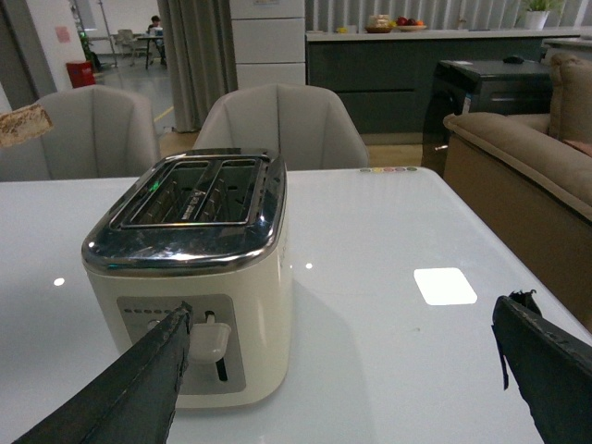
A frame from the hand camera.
(1) Need the closer of the toaster @ column 190, row 278 and the brown sofa @ column 518, row 157 to the camera. Reply in plain English.
Solution: Between the brown sofa @ column 518, row 157 and the toaster @ column 190, row 278, the nearer to the camera turns out to be the toaster.
(2) How far away from the viewer does pixel column 347, row 383 sit? Reply in plain English.
Solution: The camera depth at pixel column 347, row 383 is 15.0 inches.
(3) Depth estimate for pixel column 352, row 314, please. Reply in plain English.
Solution: The z-distance from the camera to pixel column 352, row 314 is 18.4 inches.
(4) Which has the larger depth value, pixel column 57, row 371 or pixel column 424, row 231? Reply in plain English.
Solution: Of the two, pixel column 57, row 371 and pixel column 424, row 231, the farther is pixel column 424, row 231.
(5) Between the brown sofa @ column 518, row 157 and the toaster @ column 190, row 278, what's the distance? Reply in plain English.
Solution: Straight-line distance, the brown sofa @ column 518, row 157 to the toaster @ column 190, row 278: 50.6 inches.
(6) Report the point-to-point distance between pixel column 352, row 314 and pixel column 57, row 371. Reply in plain English.
Solution: The distance of pixel column 352, row 314 from pixel column 57, row 371 is about 13.6 inches.
(7) Which is nearer in depth, pixel column 355, row 427 or pixel column 197, row 240? Reply in plain English.
Solution: Depth-wise, of pixel column 355, row 427 and pixel column 197, row 240, the nearer is pixel column 197, row 240.
